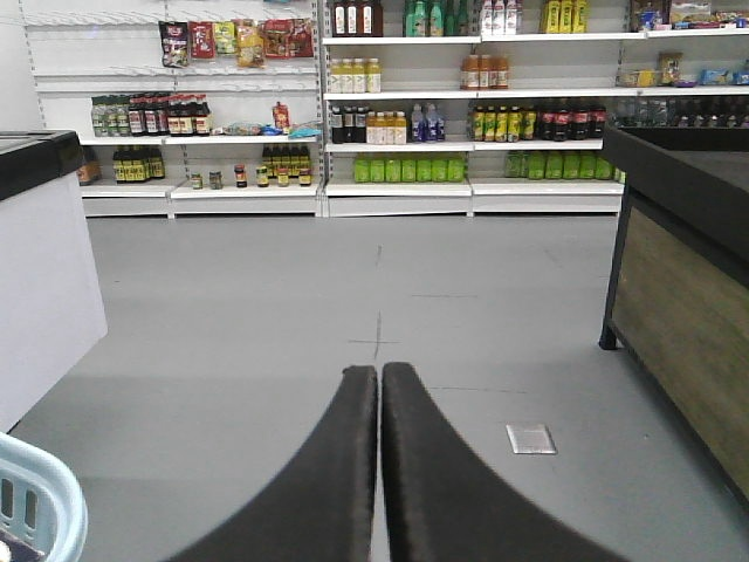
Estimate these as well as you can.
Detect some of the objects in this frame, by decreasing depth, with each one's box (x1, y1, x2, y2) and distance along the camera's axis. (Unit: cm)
1. green bottle: [545, 151, 563, 180]; 361.6 cm
2. green bottle: [370, 157, 385, 183]; 360.4 cm
3. green bottle: [528, 151, 547, 180]; 359.4 cm
4. green bottle: [563, 151, 580, 180]; 357.6 cm
5. snack bag: [236, 20, 264, 68]; 355.6 cm
6. snack bag: [213, 21, 236, 55]; 354.6 cm
7. snack bag: [188, 21, 215, 59]; 353.9 cm
8. snack bag: [159, 21, 188, 68]; 352.0 cm
9. white store shelf: [325, 140, 474, 153]; 346.2 cm
10. white store shelf: [474, 139, 603, 151]; 342.3 cm
11. green bottle: [444, 0, 456, 36]; 339.8 cm
12. white store shelf: [324, 89, 476, 101]; 337.0 cm
13. black and wooden counter: [599, 129, 749, 499]; 150.6 cm
14. light blue plastic basket: [0, 432, 88, 562]; 35.6 cm

